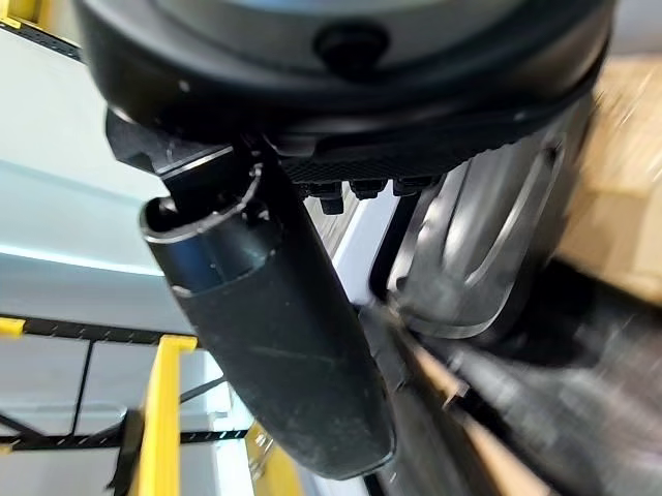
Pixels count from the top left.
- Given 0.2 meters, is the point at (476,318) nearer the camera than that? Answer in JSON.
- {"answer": false}
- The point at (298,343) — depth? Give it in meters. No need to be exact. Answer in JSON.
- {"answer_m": 0.07}
